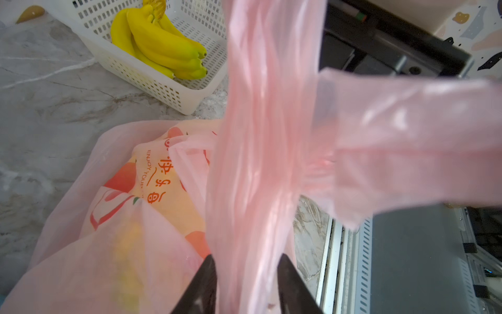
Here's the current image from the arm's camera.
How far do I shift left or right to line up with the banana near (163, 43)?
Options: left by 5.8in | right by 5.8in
left by 5.8in
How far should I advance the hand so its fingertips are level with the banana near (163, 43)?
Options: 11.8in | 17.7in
11.8in
